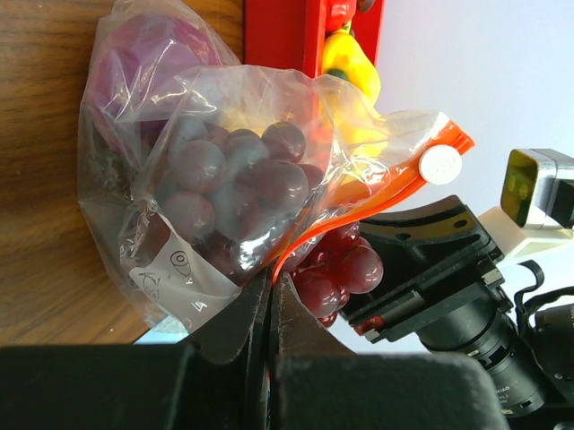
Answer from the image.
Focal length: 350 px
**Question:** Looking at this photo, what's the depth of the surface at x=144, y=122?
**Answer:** Estimated at 15.4 cm.

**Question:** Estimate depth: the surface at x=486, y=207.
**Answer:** About 61.7 cm from the camera.

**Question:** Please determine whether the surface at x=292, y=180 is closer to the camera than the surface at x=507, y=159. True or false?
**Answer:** True

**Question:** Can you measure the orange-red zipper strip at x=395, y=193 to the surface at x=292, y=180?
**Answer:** Roughly 4.2 cm.

